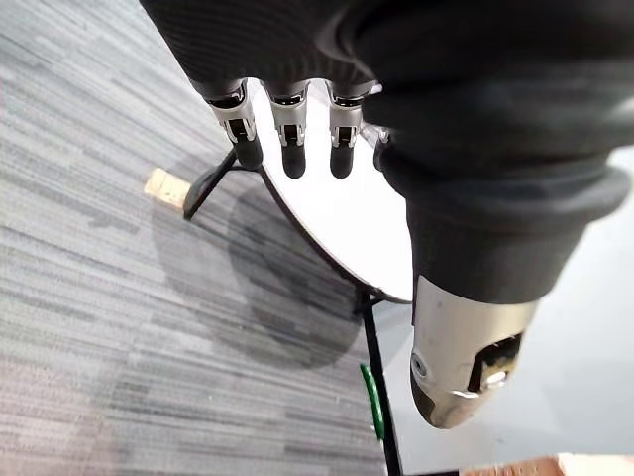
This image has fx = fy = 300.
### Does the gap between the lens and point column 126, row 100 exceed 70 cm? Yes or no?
yes

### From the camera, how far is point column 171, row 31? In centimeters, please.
7.3 cm

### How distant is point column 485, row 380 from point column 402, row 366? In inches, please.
35.7 in

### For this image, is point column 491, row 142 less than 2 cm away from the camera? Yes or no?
no

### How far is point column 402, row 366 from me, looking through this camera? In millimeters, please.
906 mm

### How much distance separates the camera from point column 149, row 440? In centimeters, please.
54.0 cm

